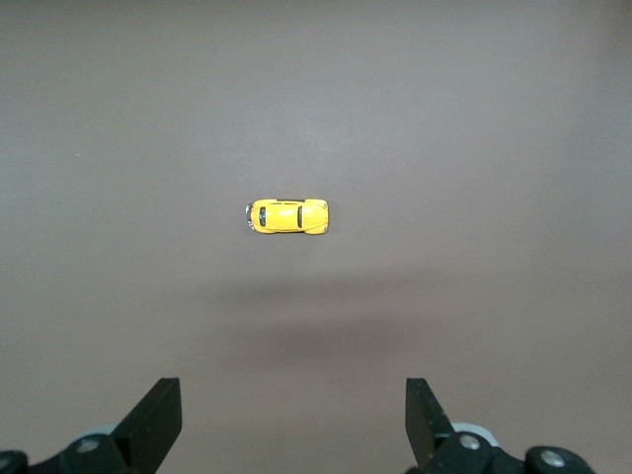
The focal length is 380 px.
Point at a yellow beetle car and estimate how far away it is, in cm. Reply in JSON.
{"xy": [271, 216], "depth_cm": 51.0}
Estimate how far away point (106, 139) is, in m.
0.530
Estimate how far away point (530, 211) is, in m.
0.539
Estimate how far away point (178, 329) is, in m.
0.560
